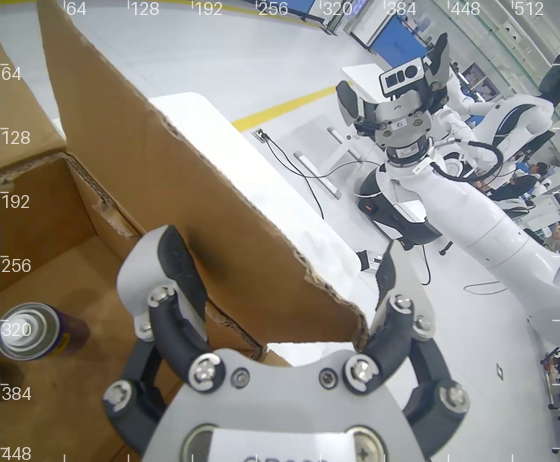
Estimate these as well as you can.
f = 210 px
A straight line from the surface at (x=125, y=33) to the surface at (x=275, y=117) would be 117cm long.
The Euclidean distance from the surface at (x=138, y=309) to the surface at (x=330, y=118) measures 255cm.
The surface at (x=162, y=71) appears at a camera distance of 129cm.
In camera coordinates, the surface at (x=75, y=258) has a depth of 25cm.
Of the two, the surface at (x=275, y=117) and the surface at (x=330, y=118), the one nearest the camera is the surface at (x=275, y=117).
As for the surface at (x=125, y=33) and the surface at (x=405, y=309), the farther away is the surface at (x=125, y=33).
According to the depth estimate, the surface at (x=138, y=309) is 8cm from the camera.
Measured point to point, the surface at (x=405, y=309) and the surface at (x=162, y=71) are 182cm apart.
